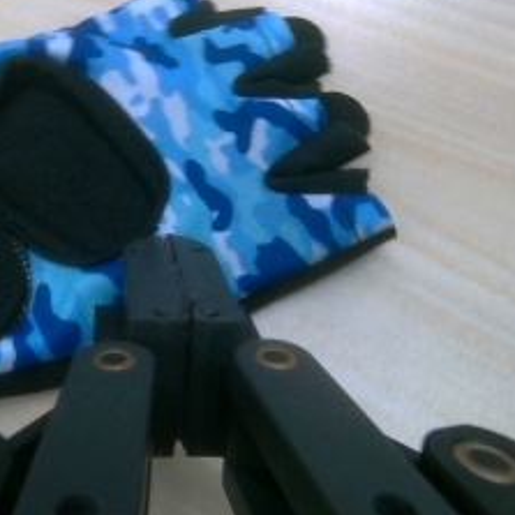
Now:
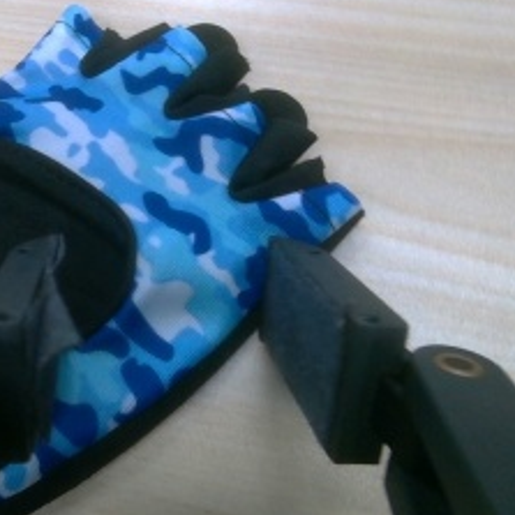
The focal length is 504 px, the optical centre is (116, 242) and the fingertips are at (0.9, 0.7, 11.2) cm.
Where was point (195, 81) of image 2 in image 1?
[272, 66]
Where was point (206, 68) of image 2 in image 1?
[288, 56]
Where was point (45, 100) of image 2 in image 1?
[127, 47]
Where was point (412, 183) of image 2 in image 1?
[443, 201]
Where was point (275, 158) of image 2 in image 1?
[322, 157]
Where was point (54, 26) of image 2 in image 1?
out of view
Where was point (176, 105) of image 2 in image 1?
[246, 82]
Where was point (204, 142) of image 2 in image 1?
[258, 124]
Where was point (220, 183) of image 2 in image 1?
[259, 168]
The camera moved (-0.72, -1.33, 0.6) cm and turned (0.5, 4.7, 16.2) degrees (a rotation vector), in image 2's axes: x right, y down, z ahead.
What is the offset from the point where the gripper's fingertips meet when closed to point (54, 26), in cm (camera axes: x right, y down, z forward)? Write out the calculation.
In image 1: out of view, so can't triangulate
Estimated depth ≈ 13.4 cm
Right of the camera = (x − centre x) × depth ÷ focal length = (54 − 116) × 13.4 ÷ 504 = -1.6 cm
Down from the camera = (y − centre y) × depth ÷ focal length = (26 − 242) × 13.4 ÷ 504 = -5.7 cm
Offset = (right, down, depth) − fingertips = (-1.6, -5.7, 13.4) − (0.9, 0.7, 11.2) = (-2.5, -6.4, 2.2) cm
Between the fingers? no
